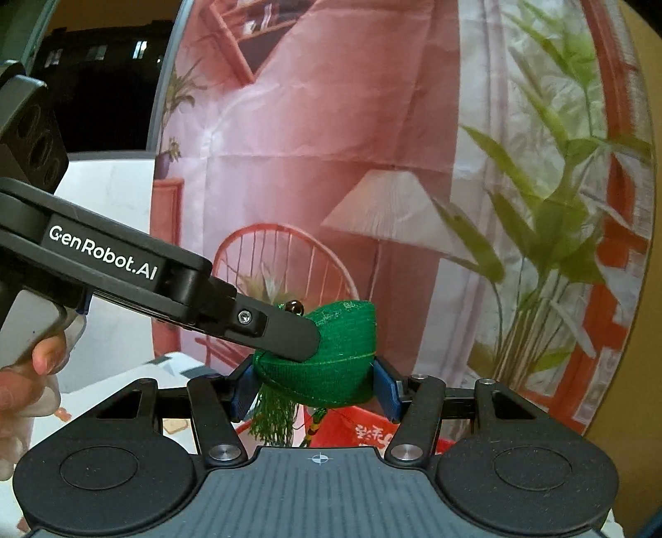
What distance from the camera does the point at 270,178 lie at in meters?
0.62

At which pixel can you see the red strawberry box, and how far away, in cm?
(364, 431), 36.7 cm

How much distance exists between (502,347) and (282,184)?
1.694 feet

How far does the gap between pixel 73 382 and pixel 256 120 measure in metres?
1.26

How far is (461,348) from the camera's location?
0.49 metres

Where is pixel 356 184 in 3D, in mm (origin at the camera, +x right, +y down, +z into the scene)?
(65, -185, 528)

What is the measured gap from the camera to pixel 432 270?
49.4cm

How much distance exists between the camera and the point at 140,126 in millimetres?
1076

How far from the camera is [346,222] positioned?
55.0cm

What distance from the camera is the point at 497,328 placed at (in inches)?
17.95

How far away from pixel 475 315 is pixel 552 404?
9.22 inches

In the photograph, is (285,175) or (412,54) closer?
(412,54)

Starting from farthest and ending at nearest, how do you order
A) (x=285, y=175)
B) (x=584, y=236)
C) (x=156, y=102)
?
1. (x=156, y=102)
2. (x=285, y=175)
3. (x=584, y=236)

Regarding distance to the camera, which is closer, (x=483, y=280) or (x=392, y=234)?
(x=483, y=280)

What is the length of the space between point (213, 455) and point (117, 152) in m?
1.33

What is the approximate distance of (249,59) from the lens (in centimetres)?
59.6

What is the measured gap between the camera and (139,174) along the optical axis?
968 mm

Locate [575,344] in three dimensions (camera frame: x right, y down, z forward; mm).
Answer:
(429, 94, 385)
